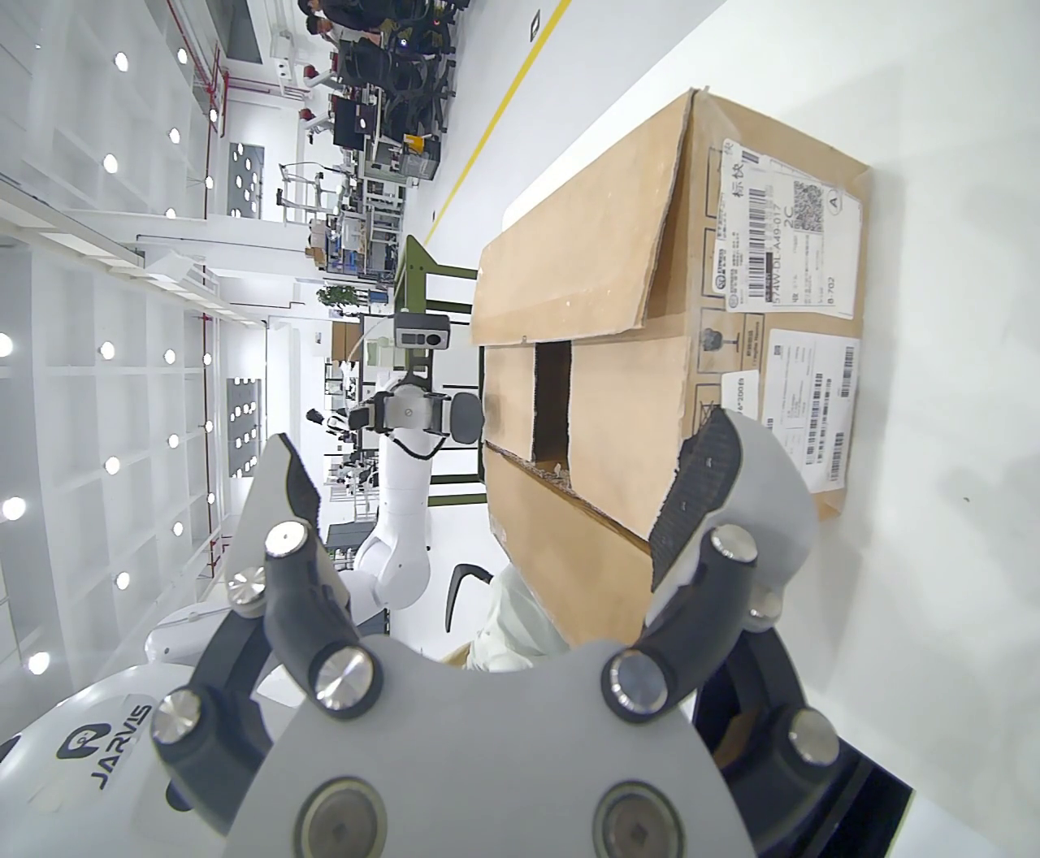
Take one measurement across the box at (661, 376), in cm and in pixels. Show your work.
Real size: about 22.4 cm
Edge pixels: (648, 533), (685, 95)
Apparent size = sqrt((685 - 648)^2 + (533 - 95)^2) = 440 px
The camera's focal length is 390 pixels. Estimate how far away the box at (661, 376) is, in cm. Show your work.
Distance = focal length * real size / apparent size = 390 * 22.4 / 440 = 19.9 cm
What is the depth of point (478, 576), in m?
1.140
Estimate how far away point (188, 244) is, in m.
5.026
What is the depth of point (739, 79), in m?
0.311
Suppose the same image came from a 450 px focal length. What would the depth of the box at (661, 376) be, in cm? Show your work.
Distance = focal length * real size / apparent size = 450 * 22.4 / 440 = 22.9 cm
